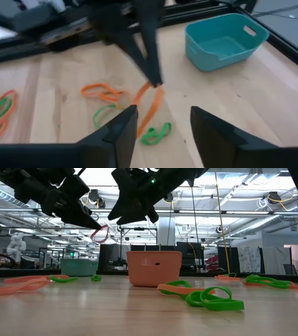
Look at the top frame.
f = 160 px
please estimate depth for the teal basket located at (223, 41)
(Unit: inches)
15.1 in

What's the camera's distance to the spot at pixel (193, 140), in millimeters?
243 mm

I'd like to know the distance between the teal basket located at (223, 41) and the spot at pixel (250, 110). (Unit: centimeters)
19.0 cm

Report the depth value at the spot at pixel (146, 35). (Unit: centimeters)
13.8 cm

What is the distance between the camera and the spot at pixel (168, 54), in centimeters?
36.8 cm

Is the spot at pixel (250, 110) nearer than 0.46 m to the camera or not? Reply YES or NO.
YES

